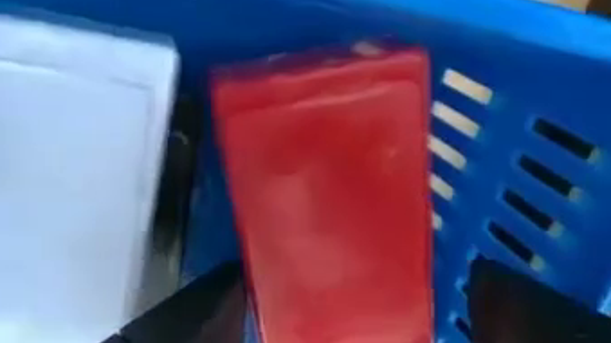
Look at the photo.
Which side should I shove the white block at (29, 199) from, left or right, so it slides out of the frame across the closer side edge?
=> right
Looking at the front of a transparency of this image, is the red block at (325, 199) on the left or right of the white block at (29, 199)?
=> right
